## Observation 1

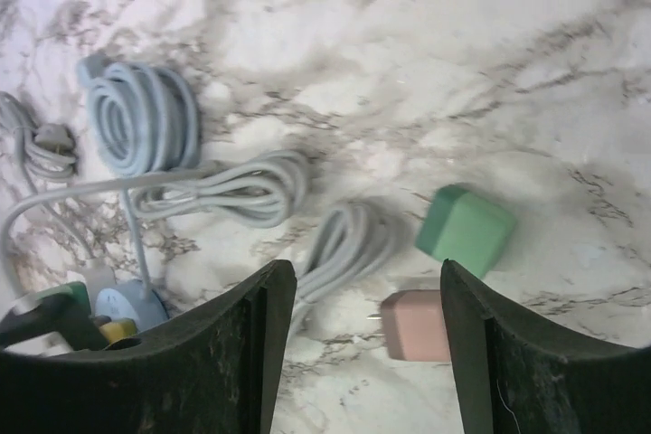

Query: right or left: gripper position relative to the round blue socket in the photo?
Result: right
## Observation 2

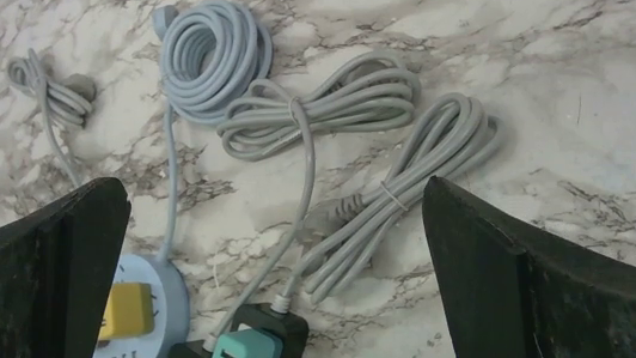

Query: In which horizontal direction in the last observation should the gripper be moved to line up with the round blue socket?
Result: left
